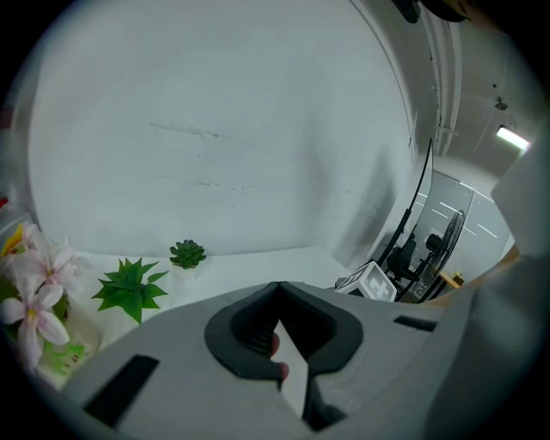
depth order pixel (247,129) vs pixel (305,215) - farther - Pixel (305,215)
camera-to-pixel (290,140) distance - 36 cm
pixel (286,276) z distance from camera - 37 cm
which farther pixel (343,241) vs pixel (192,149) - Pixel (343,241)
